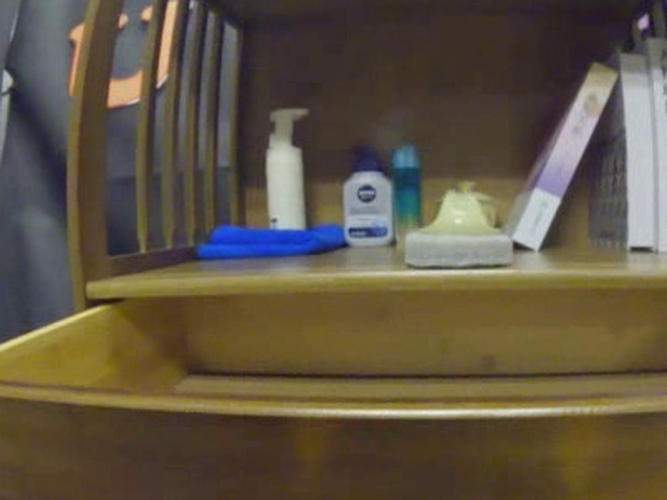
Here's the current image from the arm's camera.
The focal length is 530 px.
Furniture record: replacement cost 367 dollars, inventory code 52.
> Is it the case that the blue cloth seen at <267, 244> is closer to the camera than the bottle seen at <369, 206>? Reply YES or NO.
YES
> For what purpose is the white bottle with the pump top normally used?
It is normally used to dispense a liquid, such as lotion or soap, by pressing the pump.
> What distance separates the blue cloth seen at <267, 244> from the bottle seen at <369, 206>?
6.1in
> Let me know the depth of the pulled-out wooden drawer seen at <446, 487>.
5.3in
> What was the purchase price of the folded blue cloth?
Cannot be determined from the photo
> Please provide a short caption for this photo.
Wooden shelf with toiletries and drawer
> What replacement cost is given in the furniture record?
The replacement cost given is 367 dollars.
> Tell me how far into the scene the surface at <58, 125> sits, measured from the camera.
43.2in
